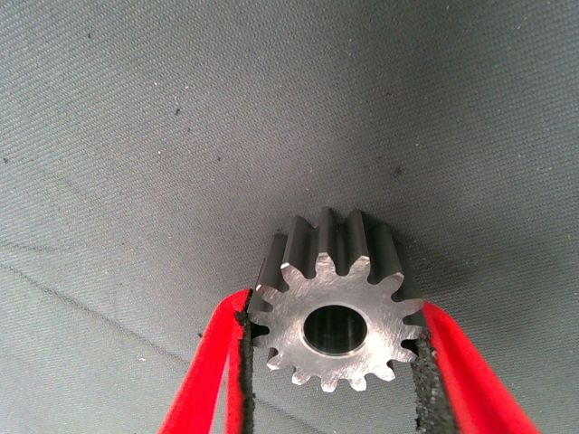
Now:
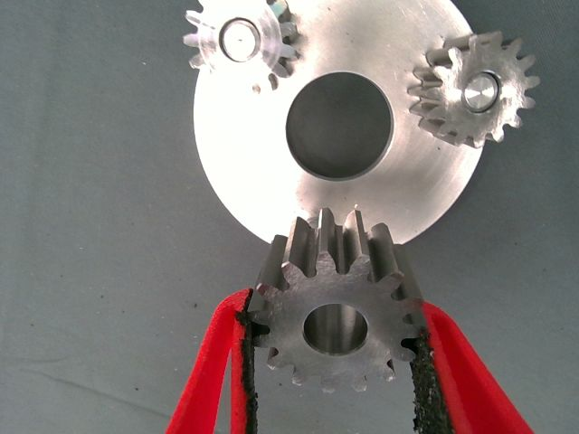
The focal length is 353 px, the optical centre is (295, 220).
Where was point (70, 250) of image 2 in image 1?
out of view
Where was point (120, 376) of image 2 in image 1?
[172, 304]
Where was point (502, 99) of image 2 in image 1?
out of view
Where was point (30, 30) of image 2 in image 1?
out of view
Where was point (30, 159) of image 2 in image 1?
out of view
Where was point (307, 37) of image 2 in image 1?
out of view
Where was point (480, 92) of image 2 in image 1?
out of view
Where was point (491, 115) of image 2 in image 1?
out of view
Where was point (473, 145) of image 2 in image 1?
out of view
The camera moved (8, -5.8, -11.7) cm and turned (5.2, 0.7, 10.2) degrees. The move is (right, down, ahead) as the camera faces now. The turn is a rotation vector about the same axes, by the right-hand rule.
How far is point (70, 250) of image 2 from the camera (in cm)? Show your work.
In image 1: out of view, so can't triangulate
Depth by eye ≈ 19.6 cm
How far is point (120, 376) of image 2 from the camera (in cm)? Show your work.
In image 1: (172, 304)
Lens distortion: small
With the camera's turn undone = (172, 304) rotated by (-5.2, -0.7, -10.2) degrees = (184, 361)
Disparity in x = 184 − 120 = 64 px
Pixels from centre = 184 − 295 = -111 px
Depth = (focal length × move right − pixels from centre × move ahead) / disparity = (353 × 8 − (-111) × (-11.7)) / 64 = (2824 − 1298.7) / 64 = 1525.3 / 64 = 23.8 cm
